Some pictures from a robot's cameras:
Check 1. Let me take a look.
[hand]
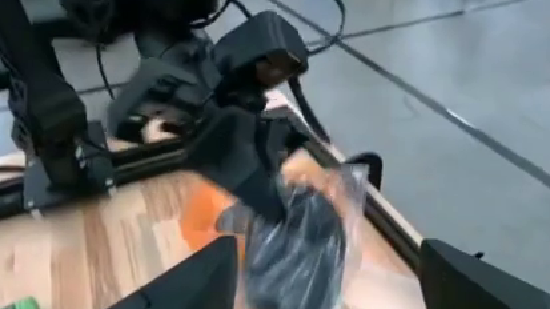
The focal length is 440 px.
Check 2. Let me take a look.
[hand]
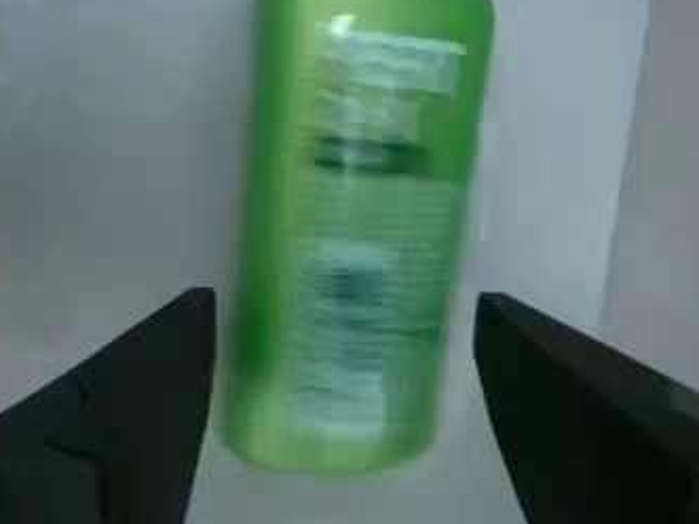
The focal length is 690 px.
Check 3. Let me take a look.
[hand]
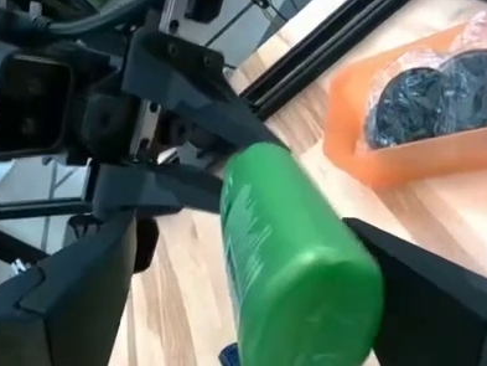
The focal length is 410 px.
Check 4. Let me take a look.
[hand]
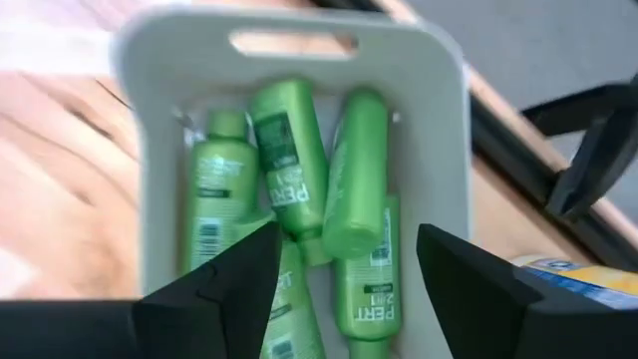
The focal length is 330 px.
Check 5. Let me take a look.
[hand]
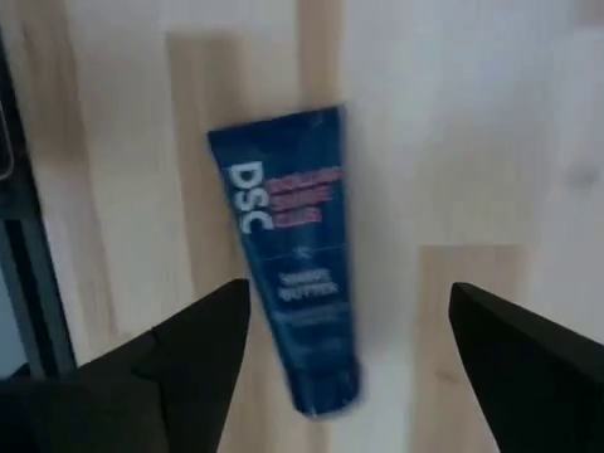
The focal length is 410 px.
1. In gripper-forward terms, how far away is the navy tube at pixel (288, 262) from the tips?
2.6 centimeters.
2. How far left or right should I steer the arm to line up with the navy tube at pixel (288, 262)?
1.8 centimeters left.
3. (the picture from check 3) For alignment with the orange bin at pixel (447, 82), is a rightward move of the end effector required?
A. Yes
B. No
A
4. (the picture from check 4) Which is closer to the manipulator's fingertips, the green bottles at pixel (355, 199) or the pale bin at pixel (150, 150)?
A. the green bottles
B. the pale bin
A
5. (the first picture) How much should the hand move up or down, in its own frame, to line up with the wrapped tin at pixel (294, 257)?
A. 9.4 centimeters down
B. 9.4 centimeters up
A
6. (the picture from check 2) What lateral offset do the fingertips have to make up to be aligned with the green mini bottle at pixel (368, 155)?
0.2 centimeters right.
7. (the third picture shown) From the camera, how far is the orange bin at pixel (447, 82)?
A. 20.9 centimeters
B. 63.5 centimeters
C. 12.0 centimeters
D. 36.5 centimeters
D
